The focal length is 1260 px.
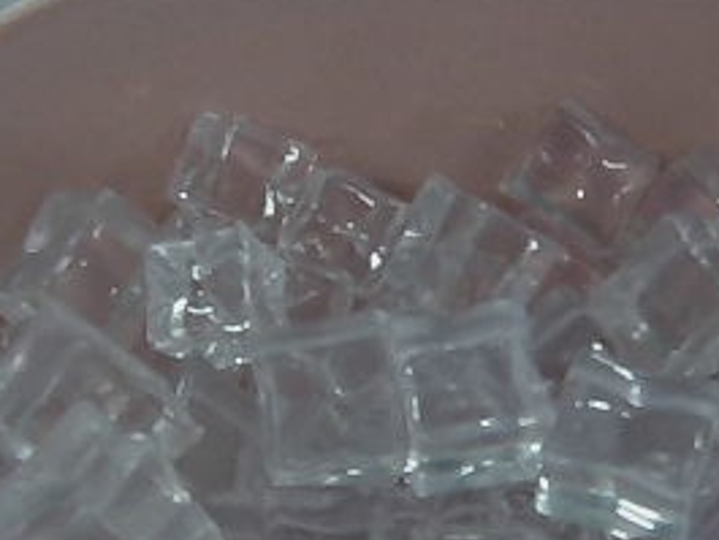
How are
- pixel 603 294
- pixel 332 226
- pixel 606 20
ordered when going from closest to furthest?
pixel 603 294 < pixel 332 226 < pixel 606 20

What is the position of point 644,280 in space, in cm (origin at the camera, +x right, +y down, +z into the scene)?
(4.7, 0.2, 20.6)

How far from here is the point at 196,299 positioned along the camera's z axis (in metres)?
0.208

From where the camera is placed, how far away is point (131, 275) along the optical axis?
0.716 ft

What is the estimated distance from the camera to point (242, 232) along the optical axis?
220mm

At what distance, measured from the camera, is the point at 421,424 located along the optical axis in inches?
7.50

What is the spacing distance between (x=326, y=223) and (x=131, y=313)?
37 mm

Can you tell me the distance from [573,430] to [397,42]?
98 mm

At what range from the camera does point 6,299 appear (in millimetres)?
213

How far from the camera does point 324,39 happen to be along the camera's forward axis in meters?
0.250

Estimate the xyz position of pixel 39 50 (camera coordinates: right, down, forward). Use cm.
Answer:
(-5.4, -3.7, 21.9)

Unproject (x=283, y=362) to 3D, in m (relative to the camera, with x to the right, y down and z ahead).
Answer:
(-0.012, 0.014, 0.197)

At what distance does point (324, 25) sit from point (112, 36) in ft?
0.139

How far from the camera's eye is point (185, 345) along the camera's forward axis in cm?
20.4

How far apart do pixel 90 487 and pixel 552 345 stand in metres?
0.076

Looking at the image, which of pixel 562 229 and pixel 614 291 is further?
pixel 562 229

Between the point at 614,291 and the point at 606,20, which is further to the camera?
the point at 606,20

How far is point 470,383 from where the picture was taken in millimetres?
193

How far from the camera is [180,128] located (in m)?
0.241

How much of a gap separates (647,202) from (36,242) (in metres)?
0.108

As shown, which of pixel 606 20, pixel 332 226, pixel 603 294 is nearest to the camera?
pixel 603 294

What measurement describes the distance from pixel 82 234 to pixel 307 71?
0.190ft
